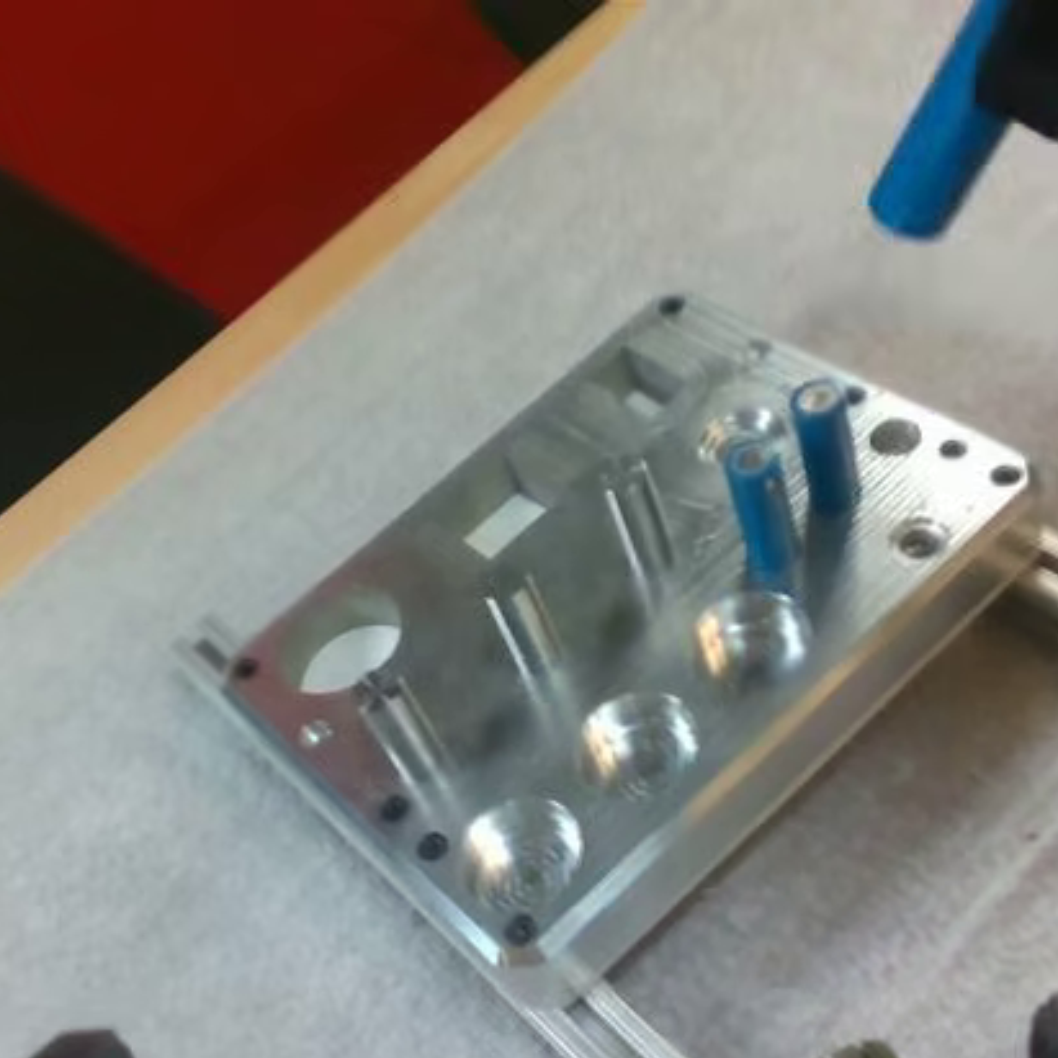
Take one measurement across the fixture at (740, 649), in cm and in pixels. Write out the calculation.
Actual size ≈ 25.1 cm
Opposite edges: (449, 941), (966, 424)
Size in the image = √((966 − 449)² + (941 − 424)²) = 731 px
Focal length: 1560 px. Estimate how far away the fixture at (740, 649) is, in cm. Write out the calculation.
Distance from the camera = focal length × actual size / size in the image = 1560 × 25.1 / 731 = 53.6 cm
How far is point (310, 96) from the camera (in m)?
1.127
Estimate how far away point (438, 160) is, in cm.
83.6
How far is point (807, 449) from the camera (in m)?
0.516
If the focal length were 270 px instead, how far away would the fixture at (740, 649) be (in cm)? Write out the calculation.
Distance from the camera = focal length × actual size / size in the image = 270 × 25.1 / 731 = 9.3 cm
